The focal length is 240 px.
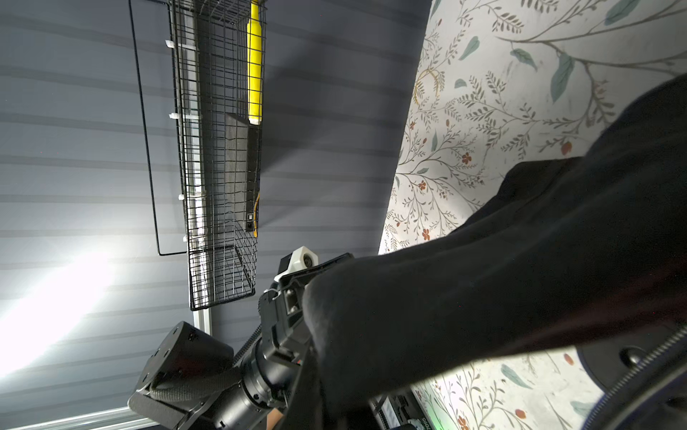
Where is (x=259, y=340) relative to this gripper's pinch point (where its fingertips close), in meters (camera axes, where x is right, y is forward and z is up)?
(-0.070, 0.146, -0.072)

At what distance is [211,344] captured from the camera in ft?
0.770

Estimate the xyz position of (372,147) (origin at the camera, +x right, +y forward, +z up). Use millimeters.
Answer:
(88, 506, 121)

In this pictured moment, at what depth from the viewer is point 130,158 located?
393 millimetres

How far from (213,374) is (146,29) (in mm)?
430

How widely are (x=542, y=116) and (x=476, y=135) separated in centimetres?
7.4

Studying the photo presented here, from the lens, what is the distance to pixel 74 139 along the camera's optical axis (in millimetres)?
366

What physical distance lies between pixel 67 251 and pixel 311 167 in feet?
1.477

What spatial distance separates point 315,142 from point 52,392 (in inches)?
29.10

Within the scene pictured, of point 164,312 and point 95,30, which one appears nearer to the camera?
point 95,30

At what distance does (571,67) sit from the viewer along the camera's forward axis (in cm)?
21.1

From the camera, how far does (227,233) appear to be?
47.7 centimetres

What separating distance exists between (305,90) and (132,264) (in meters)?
0.444

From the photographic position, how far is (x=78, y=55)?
33.3cm

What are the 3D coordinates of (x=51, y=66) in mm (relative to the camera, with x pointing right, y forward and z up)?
(-384, 330, 184)

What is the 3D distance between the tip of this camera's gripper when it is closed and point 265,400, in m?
0.188

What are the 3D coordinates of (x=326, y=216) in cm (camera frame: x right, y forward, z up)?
(-1.1, 53.9, -1.5)

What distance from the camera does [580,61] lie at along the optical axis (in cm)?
20.6

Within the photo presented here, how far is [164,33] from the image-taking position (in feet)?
1.146

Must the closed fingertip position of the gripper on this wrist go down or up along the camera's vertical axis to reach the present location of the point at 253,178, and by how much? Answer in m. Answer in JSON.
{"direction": "up", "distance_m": 0.089}

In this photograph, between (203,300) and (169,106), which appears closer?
(169,106)

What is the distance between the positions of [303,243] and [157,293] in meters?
0.308

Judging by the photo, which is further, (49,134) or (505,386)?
(49,134)

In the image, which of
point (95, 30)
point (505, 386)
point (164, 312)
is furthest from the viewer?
point (164, 312)

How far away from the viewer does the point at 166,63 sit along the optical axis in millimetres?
362

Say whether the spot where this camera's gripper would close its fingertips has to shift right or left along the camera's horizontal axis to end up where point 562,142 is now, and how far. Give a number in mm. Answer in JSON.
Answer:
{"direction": "right", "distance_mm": 211}

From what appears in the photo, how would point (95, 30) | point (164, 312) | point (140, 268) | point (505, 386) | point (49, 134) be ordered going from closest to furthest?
1. point (505, 386)
2. point (95, 30)
3. point (49, 134)
4. point (140, 268)
5. point (164, 312)
